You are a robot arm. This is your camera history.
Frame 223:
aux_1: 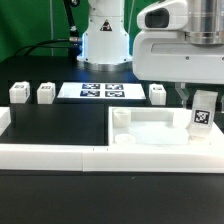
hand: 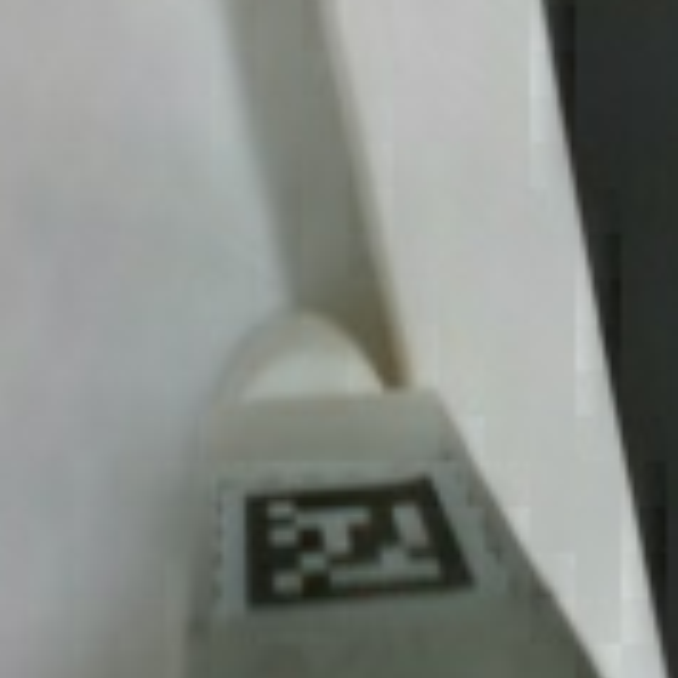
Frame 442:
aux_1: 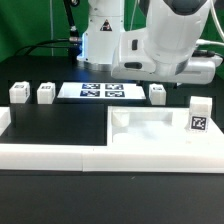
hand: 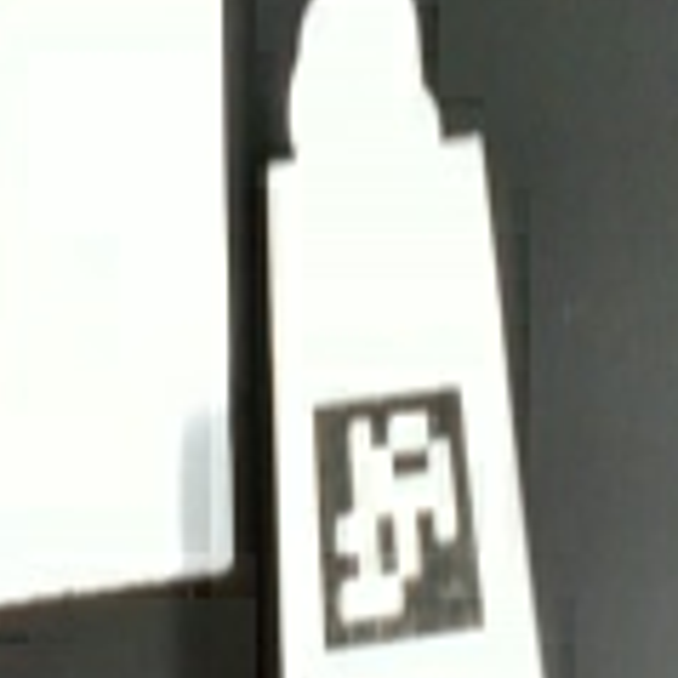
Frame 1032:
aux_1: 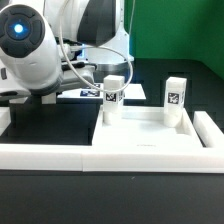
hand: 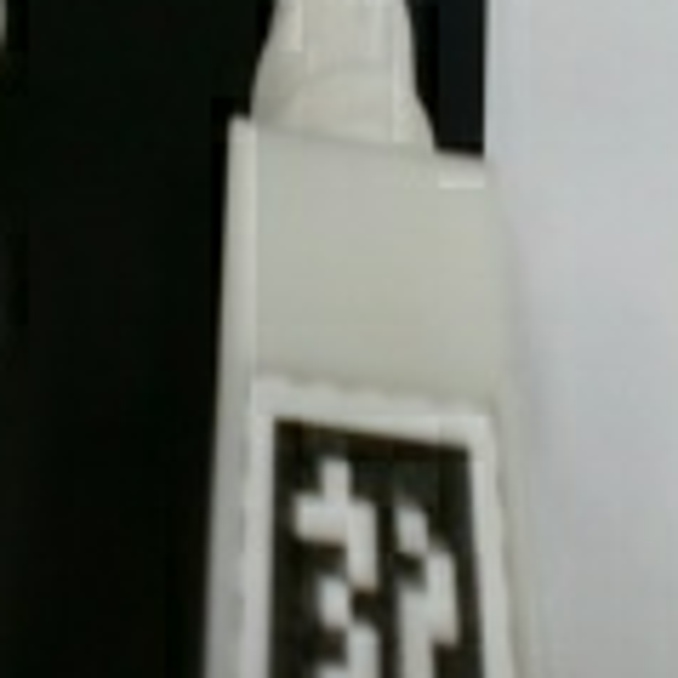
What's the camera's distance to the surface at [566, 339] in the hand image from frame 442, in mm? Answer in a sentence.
It's roughly 155 mm from the lens.
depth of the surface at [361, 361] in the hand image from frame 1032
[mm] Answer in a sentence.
That's 78 mm.
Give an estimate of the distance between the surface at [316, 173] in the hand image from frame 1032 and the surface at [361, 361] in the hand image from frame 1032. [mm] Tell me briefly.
Looks like 13 mm.
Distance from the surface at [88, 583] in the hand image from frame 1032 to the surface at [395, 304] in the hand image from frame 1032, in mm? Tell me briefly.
Just about 49 mm.
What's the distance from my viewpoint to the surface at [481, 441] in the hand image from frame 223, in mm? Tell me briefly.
Close to 133 mm.
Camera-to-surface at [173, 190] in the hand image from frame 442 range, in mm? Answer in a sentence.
I'd estimate 165 mm.
